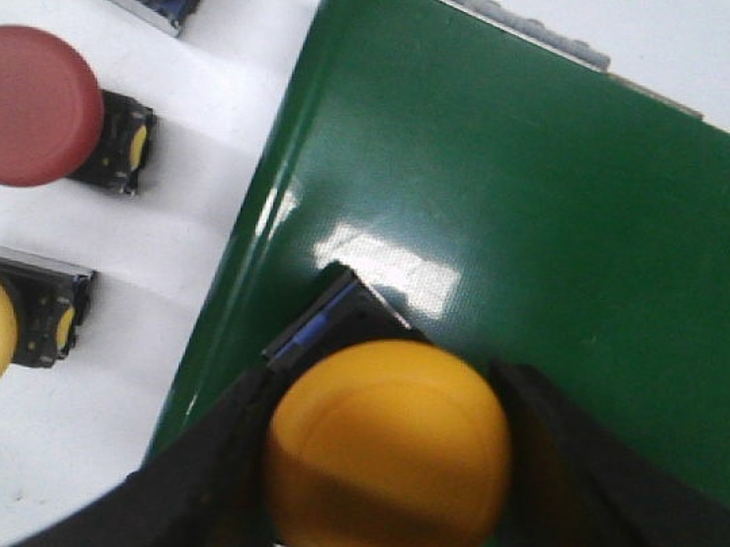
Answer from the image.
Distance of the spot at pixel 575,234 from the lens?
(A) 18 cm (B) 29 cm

(A) 18 cm

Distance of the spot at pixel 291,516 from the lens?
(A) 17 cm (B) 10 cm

(B) 10 cm

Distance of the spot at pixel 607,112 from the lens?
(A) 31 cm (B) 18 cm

(B) 18 cm

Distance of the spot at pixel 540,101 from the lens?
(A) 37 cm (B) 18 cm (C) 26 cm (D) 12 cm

(B) 18 cm

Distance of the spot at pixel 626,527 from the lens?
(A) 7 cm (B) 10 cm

(A) 7 cm

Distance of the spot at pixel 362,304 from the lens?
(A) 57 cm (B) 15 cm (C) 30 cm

(B) 15 cm

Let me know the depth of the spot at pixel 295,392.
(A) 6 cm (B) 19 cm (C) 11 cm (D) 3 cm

(C) 11 cm

